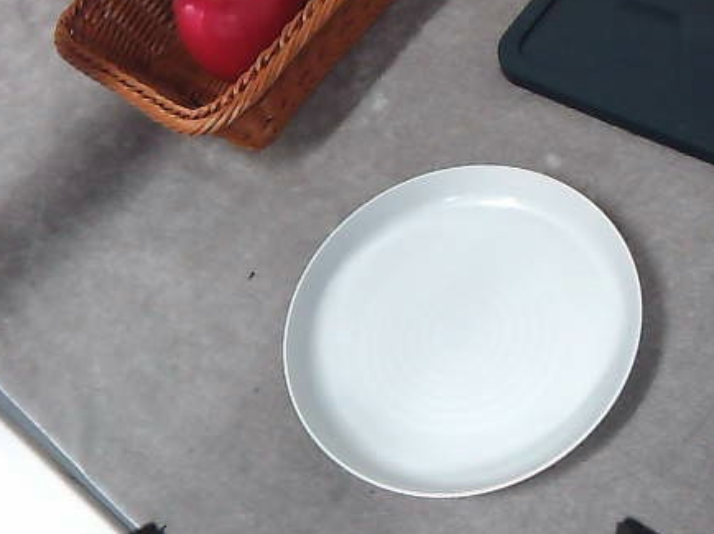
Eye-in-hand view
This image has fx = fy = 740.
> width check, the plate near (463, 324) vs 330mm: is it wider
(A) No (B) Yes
A
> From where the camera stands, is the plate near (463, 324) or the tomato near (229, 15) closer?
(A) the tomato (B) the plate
B
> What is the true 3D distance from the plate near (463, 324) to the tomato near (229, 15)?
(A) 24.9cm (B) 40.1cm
A
